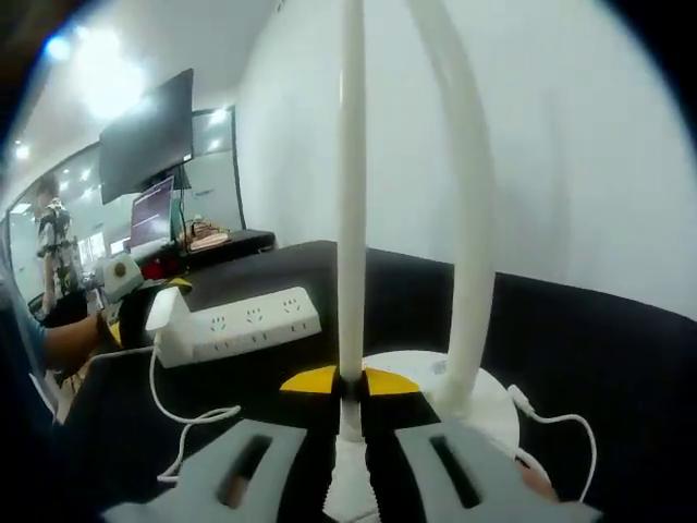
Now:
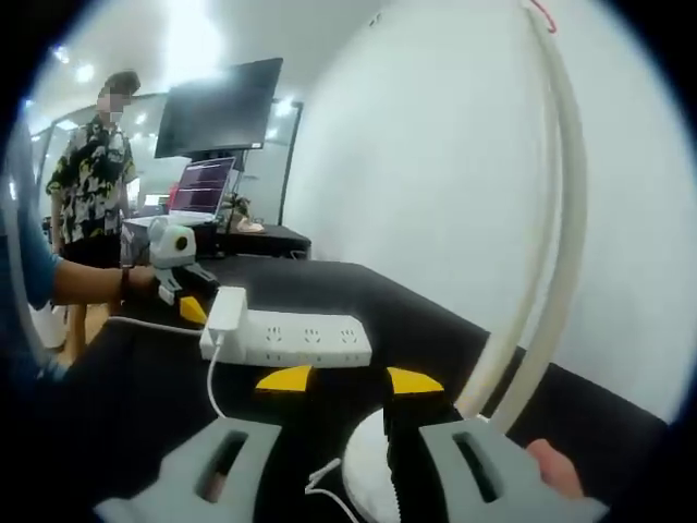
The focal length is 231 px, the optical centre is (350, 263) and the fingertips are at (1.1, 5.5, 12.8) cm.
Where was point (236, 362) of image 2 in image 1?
[187, 361]
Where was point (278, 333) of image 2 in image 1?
[222, 322]
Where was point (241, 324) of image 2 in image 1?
[176, 320]
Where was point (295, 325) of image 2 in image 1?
[238, 310]
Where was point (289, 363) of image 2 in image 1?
[237, 348]
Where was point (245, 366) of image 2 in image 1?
[201, 364]
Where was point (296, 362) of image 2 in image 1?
[244, 345]
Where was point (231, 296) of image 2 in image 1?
[163, 297]
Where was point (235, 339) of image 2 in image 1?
[177, 337]
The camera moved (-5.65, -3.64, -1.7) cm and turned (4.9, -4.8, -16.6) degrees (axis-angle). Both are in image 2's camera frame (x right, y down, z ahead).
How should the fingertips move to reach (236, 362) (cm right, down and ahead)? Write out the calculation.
In image 1: (187, 361)
Lens distortion: too large to triangulate
Depth by eye ≈ 20.1 cm
Right of the camera ≈ -11.8 cm
Down from the camera ≈ 10.2 cm
From the fingertips = (right, down, depth) - fingertips = (-11.8, 10.2, 20.1) - (1.1, 5.5, 12.8) = (-12.9, 4.7, 7.3) cm
Would closing now pinch that exact spot? no
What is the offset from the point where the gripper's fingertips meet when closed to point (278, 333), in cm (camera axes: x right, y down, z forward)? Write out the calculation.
In image 1: (222, 322)
Lens distortion: too large to triangulate
Depth by eye ≈ 24.2 cm
Right of the camera ≈ -8.2 cm
Down from the camera ≈ 8.0 cm
From the fingertips = (right, down, depth) - fingertips = (-8.2, 8.0, 24.2) - (1.1, 5.5, 12.8) = (-9.3, 2.5, 11.4) cm
Would closing now pinch that exact spot? no
